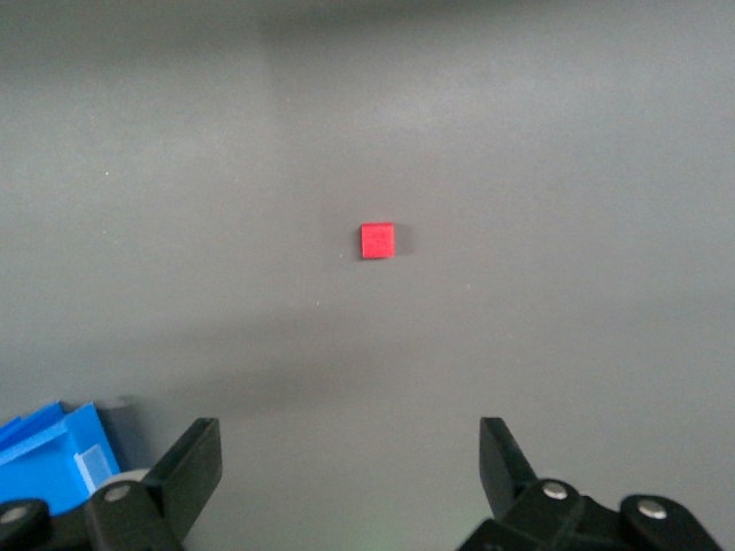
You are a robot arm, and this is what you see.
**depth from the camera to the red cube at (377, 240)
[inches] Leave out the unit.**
20.9

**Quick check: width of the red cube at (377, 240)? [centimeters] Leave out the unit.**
4.0

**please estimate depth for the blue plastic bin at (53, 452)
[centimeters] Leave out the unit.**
57.6

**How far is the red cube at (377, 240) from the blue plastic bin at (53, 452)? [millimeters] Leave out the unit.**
506

